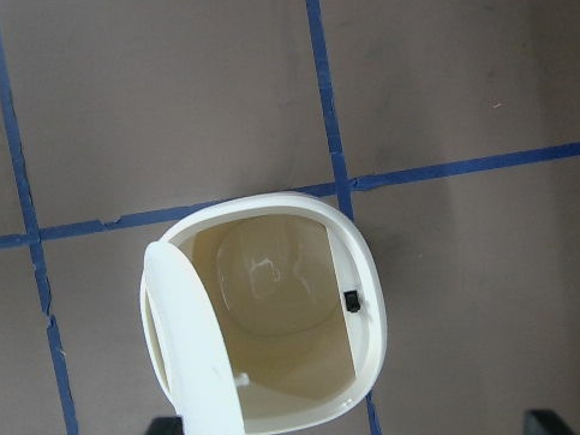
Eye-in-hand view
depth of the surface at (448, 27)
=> 40.7 cm.
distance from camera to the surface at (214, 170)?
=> 42.7 cm.
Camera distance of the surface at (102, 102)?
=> 42.6 cm.
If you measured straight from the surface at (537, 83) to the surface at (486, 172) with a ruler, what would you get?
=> 7.5 cm.
